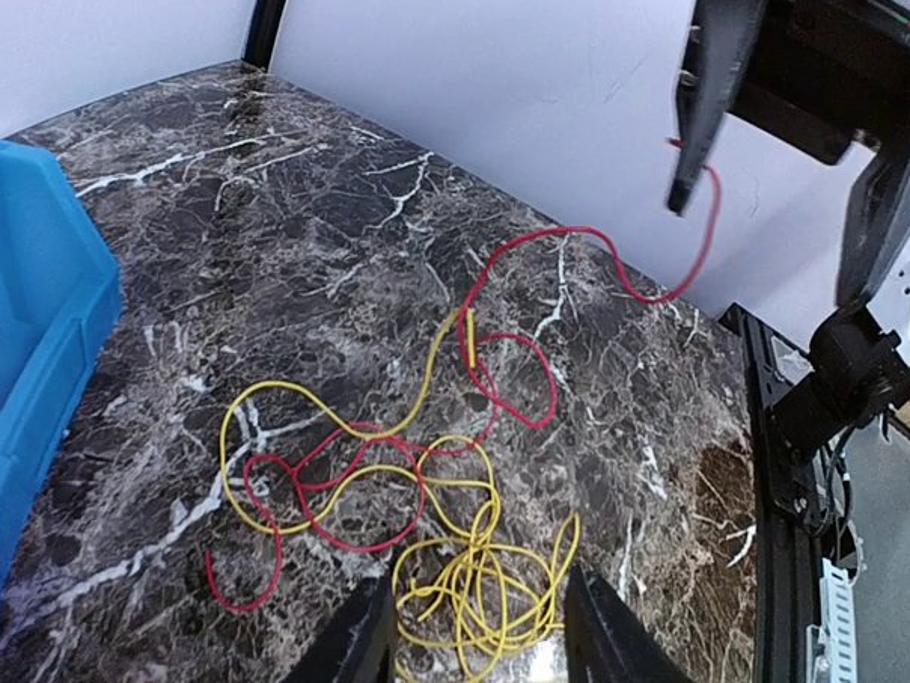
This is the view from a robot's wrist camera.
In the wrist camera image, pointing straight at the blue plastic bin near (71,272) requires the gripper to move up.
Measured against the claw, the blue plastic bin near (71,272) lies left.
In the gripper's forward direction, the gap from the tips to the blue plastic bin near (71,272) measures 0.127 m.
